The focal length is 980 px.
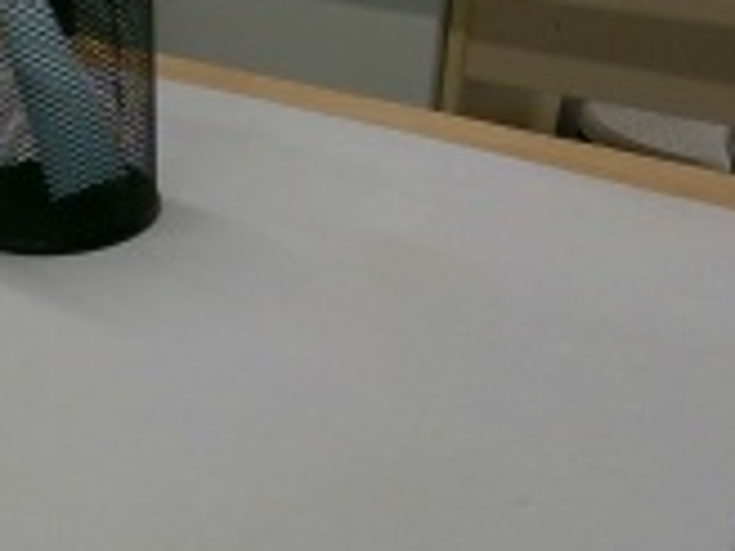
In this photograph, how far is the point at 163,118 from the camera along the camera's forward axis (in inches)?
19.12

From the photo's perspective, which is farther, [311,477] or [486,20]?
[486,20]

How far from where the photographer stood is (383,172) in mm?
443

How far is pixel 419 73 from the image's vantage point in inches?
62.65

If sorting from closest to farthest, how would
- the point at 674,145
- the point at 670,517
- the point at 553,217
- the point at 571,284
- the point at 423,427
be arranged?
the point at 670,517
the point at 423,427
the point at 571,284
the point at 553,217
the point at 674,145

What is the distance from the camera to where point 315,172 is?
438 millimetres

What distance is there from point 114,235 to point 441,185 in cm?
14.7

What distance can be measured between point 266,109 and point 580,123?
66.61 inches

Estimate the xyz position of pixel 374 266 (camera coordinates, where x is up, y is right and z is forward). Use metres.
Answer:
(0.003, 0.001, 0.361)

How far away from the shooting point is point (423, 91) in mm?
1600

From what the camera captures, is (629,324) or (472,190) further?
(472,190)

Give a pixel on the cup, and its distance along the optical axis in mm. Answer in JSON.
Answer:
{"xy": [51, 91], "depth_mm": 322}

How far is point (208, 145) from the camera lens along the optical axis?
0.456m

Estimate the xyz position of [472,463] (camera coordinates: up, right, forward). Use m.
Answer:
(-0.050, 0.027, 0.264)

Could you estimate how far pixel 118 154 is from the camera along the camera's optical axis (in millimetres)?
347

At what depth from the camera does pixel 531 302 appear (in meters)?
0.347

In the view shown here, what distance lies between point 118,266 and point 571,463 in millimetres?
171
